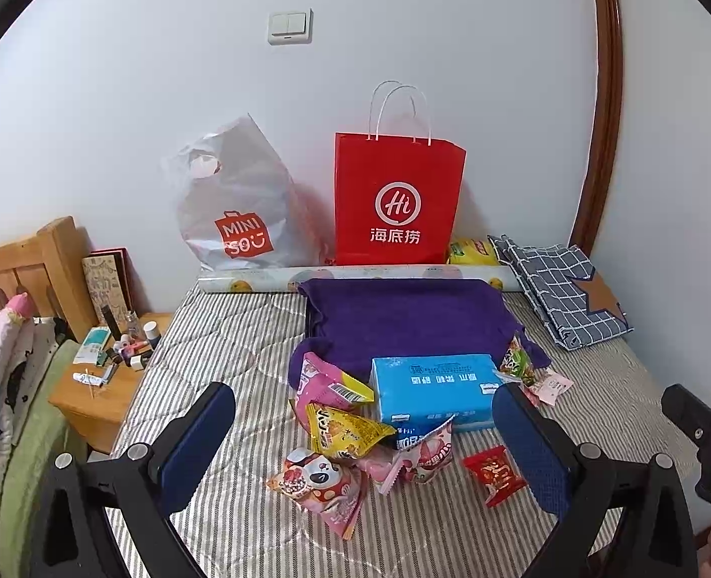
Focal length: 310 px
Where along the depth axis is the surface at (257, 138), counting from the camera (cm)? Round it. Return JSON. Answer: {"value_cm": 44}
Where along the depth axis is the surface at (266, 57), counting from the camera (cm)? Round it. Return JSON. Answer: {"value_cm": 48}
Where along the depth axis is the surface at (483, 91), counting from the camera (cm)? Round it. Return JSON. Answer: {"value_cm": 54}
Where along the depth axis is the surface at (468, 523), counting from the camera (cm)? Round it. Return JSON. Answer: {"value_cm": 23}
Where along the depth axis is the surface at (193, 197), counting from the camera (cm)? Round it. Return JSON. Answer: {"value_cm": 45}
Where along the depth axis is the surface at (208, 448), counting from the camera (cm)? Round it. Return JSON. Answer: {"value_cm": 8}
